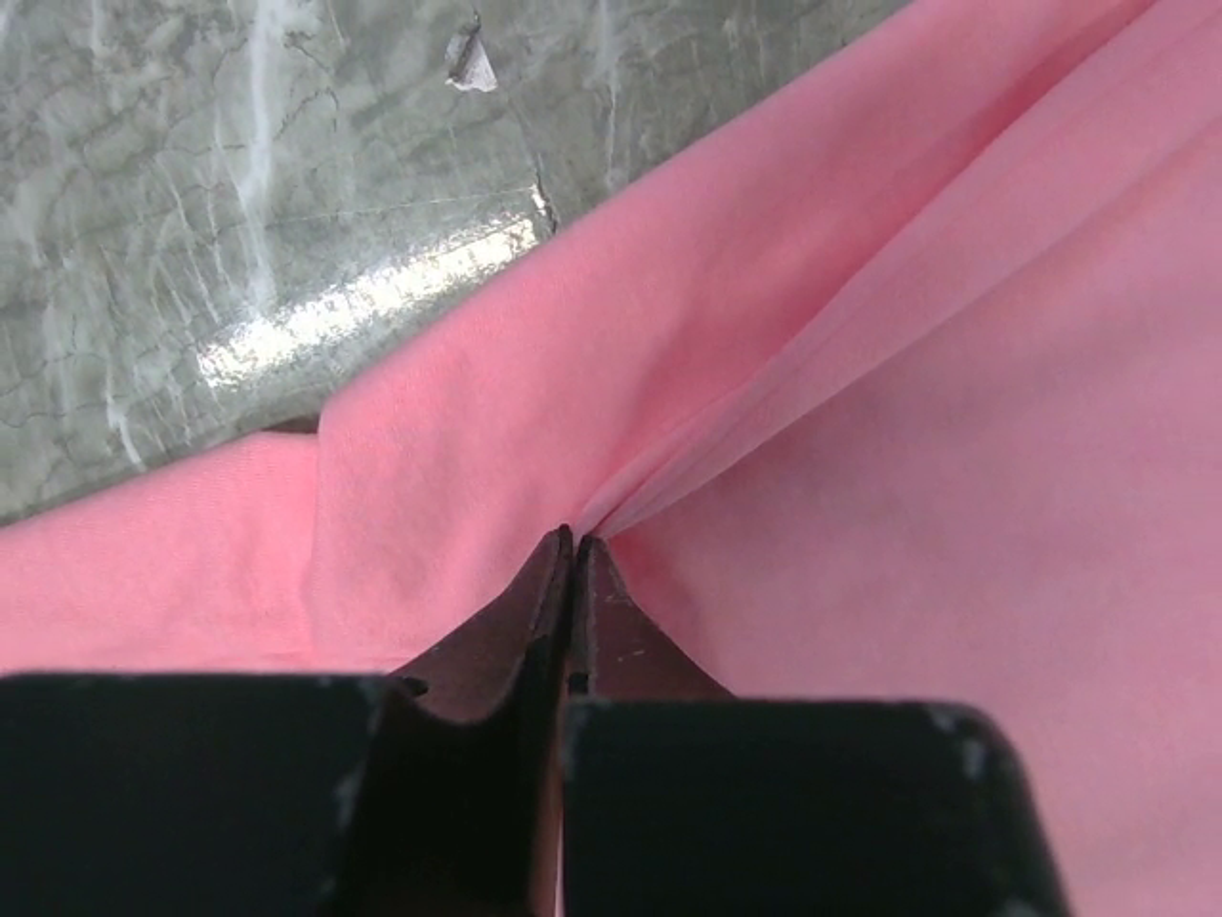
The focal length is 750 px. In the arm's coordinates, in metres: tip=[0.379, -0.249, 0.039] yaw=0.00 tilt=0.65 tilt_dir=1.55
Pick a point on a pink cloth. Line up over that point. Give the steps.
Pink cloth: at (871, 373)
Spot straight below the gripper: (581, 529)
Error right in the image: about 0.062 m
Error up in the image: about 0.034 m
Image right, in the arm's axes = (cos(yaw), sin(yaw)) = (cos(0.00), sin(0.00)) = (1.000, 0.000)
Image up, in the arm's axes = (-sin(yaw), cos(yaw)) = (0.000, 1.000)
Move = error right * image right + error up * image up = 0.062 * (1.000, 0.000) + 0.034 * (0.000, 1.000) = (0.062, 0.034) m
Goal = tip + move = (0.379, -0.249) + (0.062, 0.034) = (0.441, -0.215) m
Distance to move = sqrt(0.062^2 + 0.034^2) = 0.071 m
Lined up to begin with (within 0.02 m)? 0.071 >= 0.02, so no
